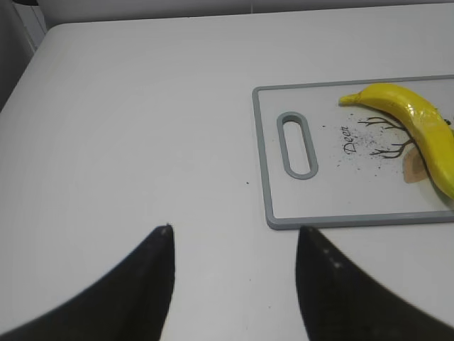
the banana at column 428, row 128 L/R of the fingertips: Right.
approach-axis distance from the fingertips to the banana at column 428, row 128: 29.2 centimeters.
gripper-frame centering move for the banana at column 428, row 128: Right 22.5 centimeters, then down 3.5 centimeters.
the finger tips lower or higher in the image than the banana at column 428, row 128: Lower.
